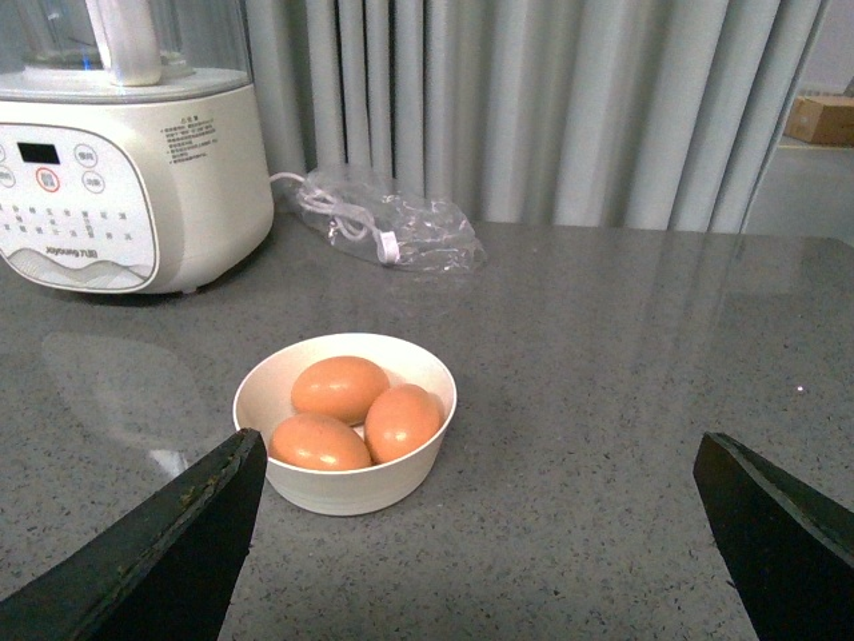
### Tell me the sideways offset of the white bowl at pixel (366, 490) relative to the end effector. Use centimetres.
Something like 3.8 cm to the left.

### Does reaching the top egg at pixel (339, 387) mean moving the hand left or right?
Should be left.

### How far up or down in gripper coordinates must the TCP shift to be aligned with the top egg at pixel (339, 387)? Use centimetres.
Move 11.3 cm down.

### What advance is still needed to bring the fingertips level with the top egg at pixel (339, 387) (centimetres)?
17.0 cm.

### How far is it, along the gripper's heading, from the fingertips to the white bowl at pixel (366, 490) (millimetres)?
Close to 104 mm.

